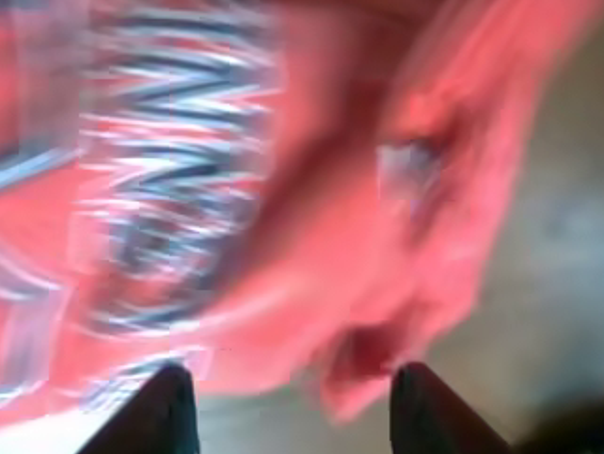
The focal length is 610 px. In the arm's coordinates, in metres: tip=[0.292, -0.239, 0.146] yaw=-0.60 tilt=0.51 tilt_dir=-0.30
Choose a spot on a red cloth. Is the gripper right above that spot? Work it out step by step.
Red cloth: at (187, 155)
Where the gripper would land: (129, 195)
Error right in the picture ≈ 0.017 m
Error up in the picture ≈ 0.012 m
Picture right, in the arm's axes = (cos(yaw), sin(yaw)) = (cos(-0.60), sin(-0.60)) = (0.825, -0.565)
Picture up, in the arm's axes = (-sin(yaw), cos(yaw)) = (0.565, 0.825)
Move = error right × picture right + error up × picture up = 0.017 × (0.825, -0.565) + 0.012 × (0.565, 0.825) = (0.021, 0.000) m
New position = tip + move = (0.292, -0.239) + (0.021, 0.000) = (0.313, -0.239) m
Distance to move = √(0.021² + 0.000²) = 0.021 m
Lined up (within 0.02 m)? 0.021 ≥ 0.02, so no
